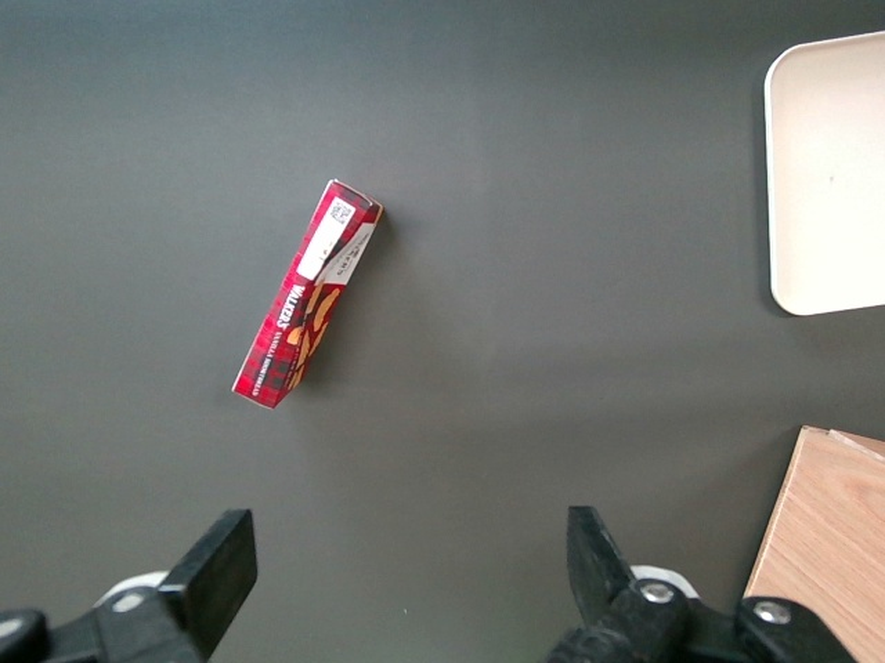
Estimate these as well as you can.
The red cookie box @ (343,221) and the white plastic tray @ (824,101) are 48.1 centimeters apart.
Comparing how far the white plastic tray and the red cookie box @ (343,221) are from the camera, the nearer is the red cookie box.
